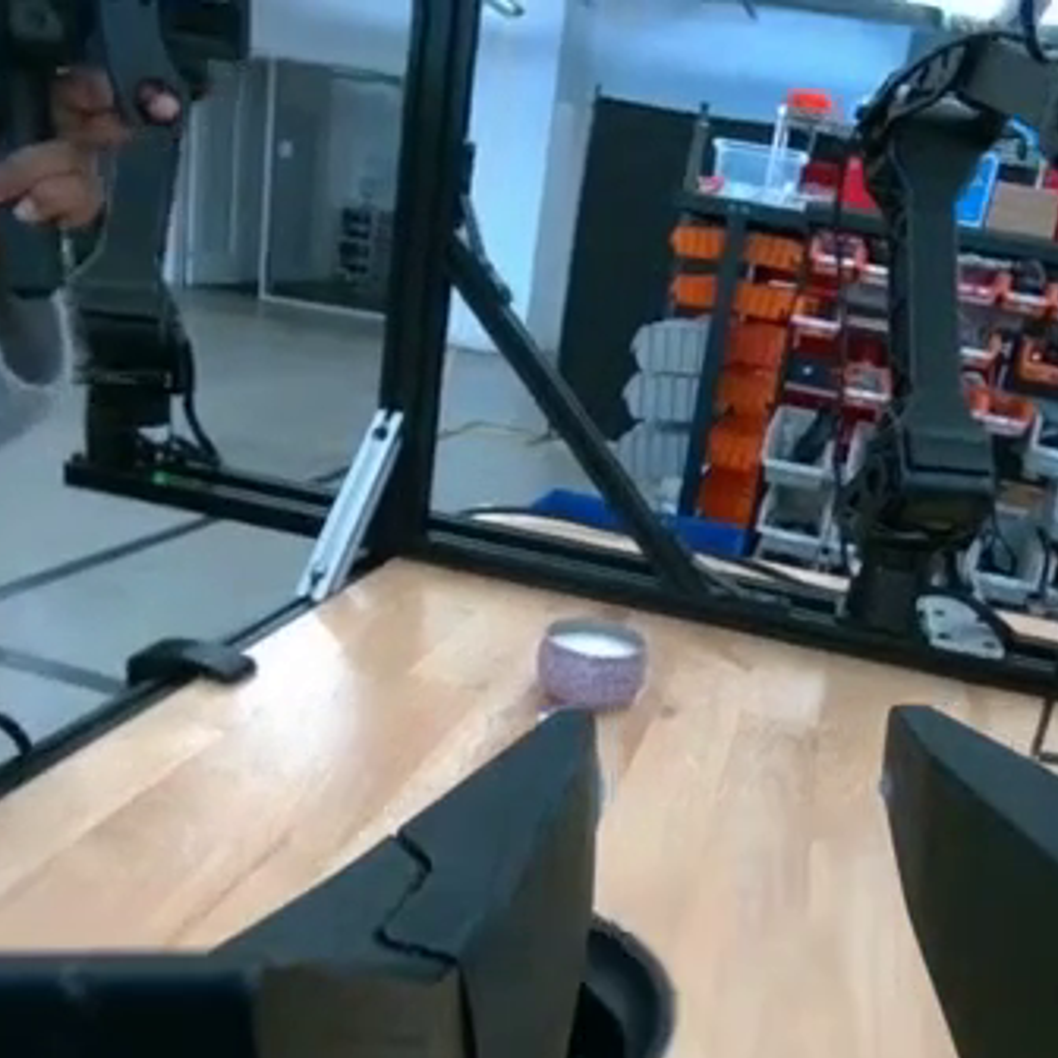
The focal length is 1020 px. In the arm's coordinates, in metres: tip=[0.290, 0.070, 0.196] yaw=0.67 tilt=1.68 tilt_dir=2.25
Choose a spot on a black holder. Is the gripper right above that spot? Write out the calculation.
Black holder: pixel (612, 1015)
Where the gripper would land: (693, 1001)
Error right in the image ≈ -0.009 m
Error up in the image ≈ 0.002 m
Image right, in the arm's axes = (cos(yaw), sin(yaw)) = (cos(0.67), sin(0.67)) = (0.784, 0.621)
Image up, in the arm's axes = (-sin(yaw), cos(yaw)) = (-0.621, 0.784)
Move = error right * image right + error up * image up = -0.009 * (0.784, 0.621) + 0.002 * (-0.621, 0.784) = (-0.008, -0.004) m
New position = tip + move = (0.290, 0.070) + (-0.008, -0.004) = (0.282, 0.066) m
Distance to move = sqrt((-0.008)^2 + (-0.004)^2) = 0.009 m
Lined up (within 0.02 m)? 0.009 < 0.02, so yes
